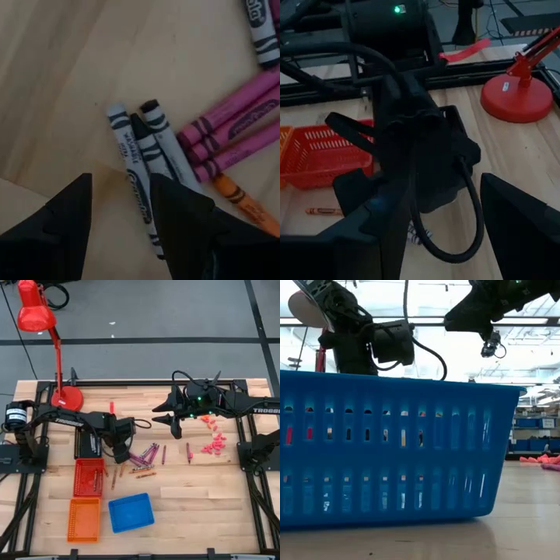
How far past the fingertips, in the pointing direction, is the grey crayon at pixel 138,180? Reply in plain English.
About 8 millimetres.
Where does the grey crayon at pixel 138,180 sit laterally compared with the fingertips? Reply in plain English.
It's 6 millimetres to the right.
